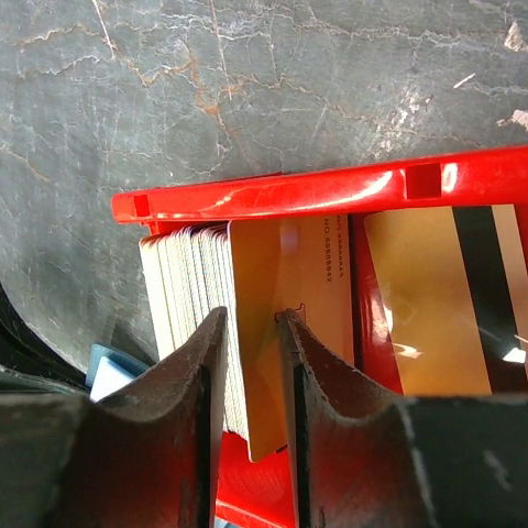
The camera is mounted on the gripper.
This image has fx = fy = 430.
**Question:** Point to a gold card, then give the depth in metres.
**Answer:** [447, 296], 0.155 m

**Question:** credit cards visible?
**Answer:** yes

**Question:** At which pixel can you see a tan card, and how far away, in metres?
**Answer:** [309, 286], 0.153 m

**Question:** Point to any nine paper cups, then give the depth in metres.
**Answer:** nine paper cups not found

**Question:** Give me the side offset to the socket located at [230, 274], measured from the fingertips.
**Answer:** not visible

